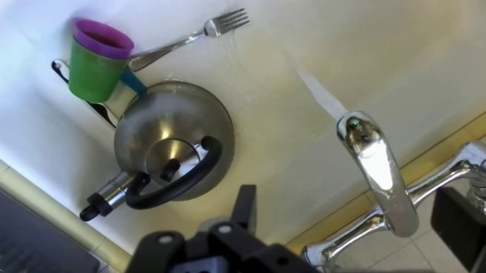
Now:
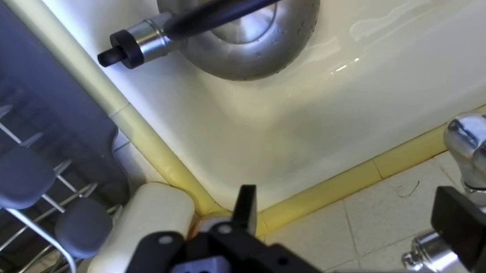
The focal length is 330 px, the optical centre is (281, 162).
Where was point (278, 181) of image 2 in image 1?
hidden
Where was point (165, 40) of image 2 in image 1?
[125, 191]
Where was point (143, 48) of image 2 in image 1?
[110, 202]
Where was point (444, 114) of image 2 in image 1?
[328, 206]
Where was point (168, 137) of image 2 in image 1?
hidden
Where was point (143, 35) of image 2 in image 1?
[109, 193]
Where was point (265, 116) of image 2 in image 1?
[210, 210]
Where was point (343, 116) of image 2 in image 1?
[265, 209]
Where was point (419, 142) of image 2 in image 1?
[314, 228]
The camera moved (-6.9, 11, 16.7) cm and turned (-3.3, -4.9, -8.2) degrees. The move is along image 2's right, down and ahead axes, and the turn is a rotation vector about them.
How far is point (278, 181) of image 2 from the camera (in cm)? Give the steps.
Same point in image 1: hidden, so can't triangulate
Depth ≈ 42.3 cm
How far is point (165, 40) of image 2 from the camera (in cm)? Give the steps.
Same point in image 1: (125, 191)
Lens distortion: small
With the camera's turn undone = (125, 191) rotated by (3.3, 4.9, 8.2) degrees = (157, 152)
Disparity in y = 152 − 40 = 112 px
Pixels from centre = 152 − 162 = -10 px
Depth = (focal length × move down − pixels from centre × move ahead) ÷ disparity = (330 × 11 − (-10) × 16.7) ÷ 112 = (3630 − (-167)) ÷ 112 = 3797 ÷ 112 = 33.9 cm
